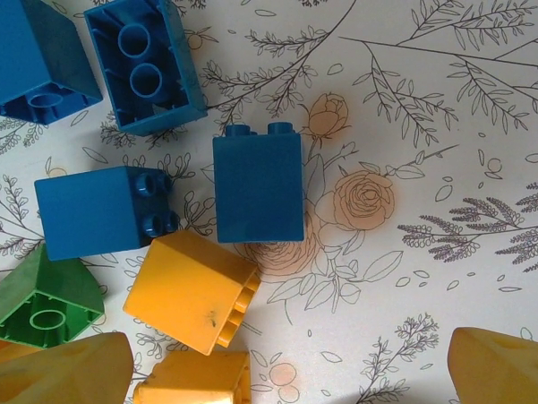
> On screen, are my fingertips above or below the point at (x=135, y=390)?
The fingertips appear above the point at (x=135, y=390) in the photo.
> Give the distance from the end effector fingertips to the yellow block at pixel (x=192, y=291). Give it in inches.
Distance is 2.0 inches.
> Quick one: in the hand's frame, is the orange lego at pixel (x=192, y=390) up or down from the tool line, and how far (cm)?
Go 4.6 centimeters down.
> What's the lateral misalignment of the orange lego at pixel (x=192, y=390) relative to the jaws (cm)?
3.7 centimeters left, more or less.
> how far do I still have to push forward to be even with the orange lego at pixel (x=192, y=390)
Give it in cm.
Approx. 2.4 centimeters.
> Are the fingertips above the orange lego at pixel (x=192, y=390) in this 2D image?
Yes.
